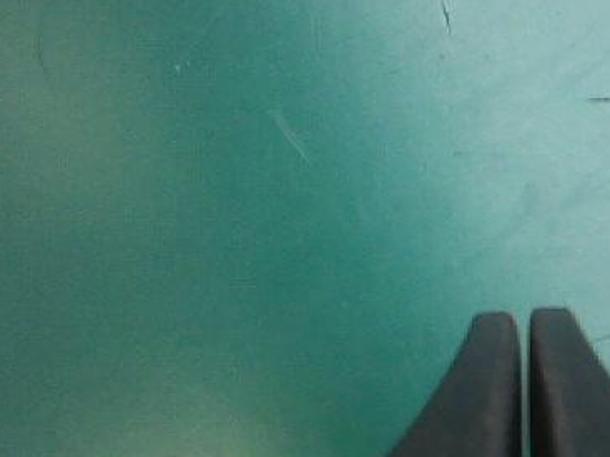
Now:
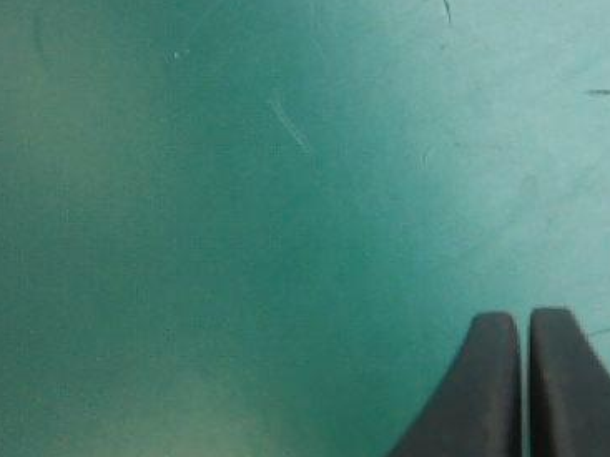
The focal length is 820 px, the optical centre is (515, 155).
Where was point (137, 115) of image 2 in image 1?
[139, 127]
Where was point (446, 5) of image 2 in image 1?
[446, 14]
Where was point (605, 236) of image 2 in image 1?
[607, 243]
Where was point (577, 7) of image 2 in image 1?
[576, 15]
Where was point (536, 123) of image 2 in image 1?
[536, 131]
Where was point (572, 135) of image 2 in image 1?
[573, 142]
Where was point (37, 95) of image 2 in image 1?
[40, 108]
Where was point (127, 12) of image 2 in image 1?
[129, 25]
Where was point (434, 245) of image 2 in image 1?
[436, 253]
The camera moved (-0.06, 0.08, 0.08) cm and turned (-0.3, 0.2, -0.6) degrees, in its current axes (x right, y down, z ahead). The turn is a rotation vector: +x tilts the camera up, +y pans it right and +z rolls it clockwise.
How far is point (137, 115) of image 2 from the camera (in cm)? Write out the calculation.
Match in image 1: (139, 127)
Lens distortion: small
Corrected for the turn = (139, 127) rotated by (0.3, -0.2, 0.6) degrees = (136, 119)
Disparity in y = 119 - 115 = 4 px, too small to triangulate
Depth: about 21.6 cm
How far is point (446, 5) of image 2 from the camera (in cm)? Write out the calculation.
Match in image 1: (446, 14)
Lens distortion: small
Corrected for the turn = (446, 14) rotated by (0.3, -0.2, 0.6) degrees = (445, 9)
Disparity in y = 9 - 5 = 4 px, too small to triangulate
Depth: about 22.8 cm
